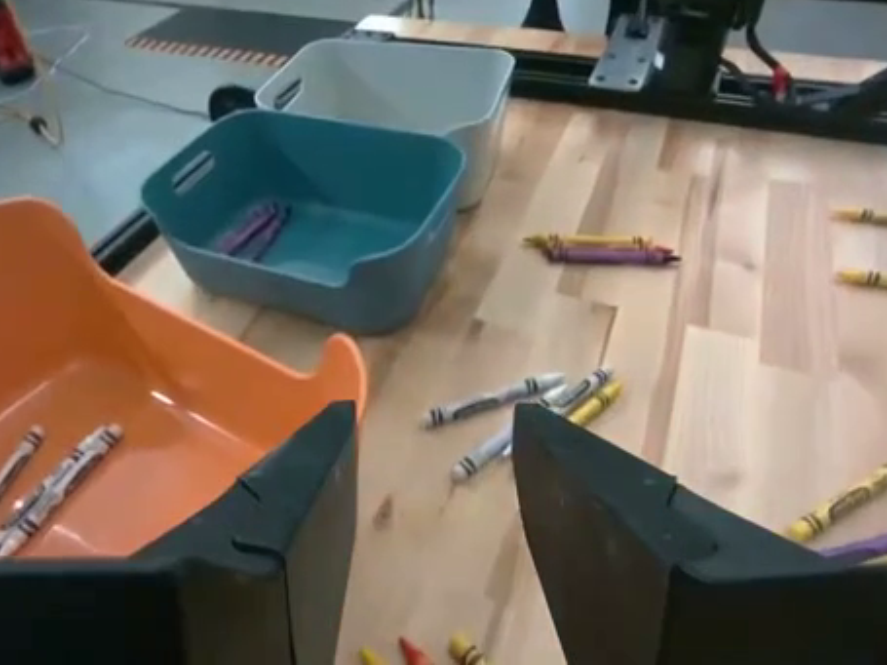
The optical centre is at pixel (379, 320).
(1) Measured from the gripper fingertips, where does the yellow crayon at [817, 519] sit? Use mm and the camera axes x right, y down, z forward, and give x, y, z.
Solution: 203, 78, 194
